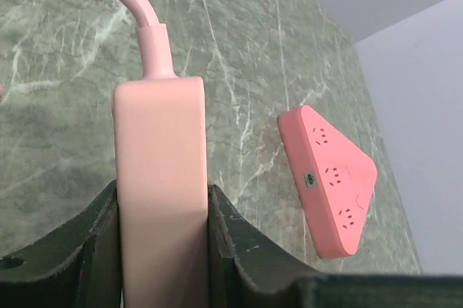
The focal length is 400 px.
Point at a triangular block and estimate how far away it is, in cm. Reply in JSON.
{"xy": [329, 177], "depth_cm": 38.7}
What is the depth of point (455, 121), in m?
0.70
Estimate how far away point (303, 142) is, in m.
0.39
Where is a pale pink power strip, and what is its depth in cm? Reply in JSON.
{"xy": [159, 132], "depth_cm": 11.6}
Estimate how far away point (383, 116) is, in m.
0.79
